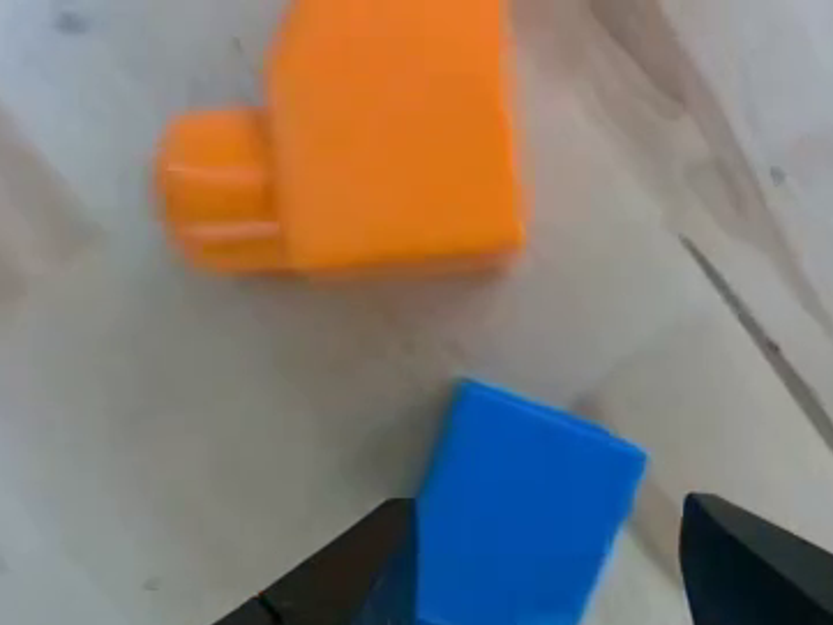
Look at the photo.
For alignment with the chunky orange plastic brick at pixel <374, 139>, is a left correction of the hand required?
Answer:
Yes
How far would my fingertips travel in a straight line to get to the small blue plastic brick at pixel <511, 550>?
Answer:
1.4 cm
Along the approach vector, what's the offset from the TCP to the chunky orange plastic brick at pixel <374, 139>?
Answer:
2.5 cm
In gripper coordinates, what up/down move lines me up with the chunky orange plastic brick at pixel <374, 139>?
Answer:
5.4 cm up
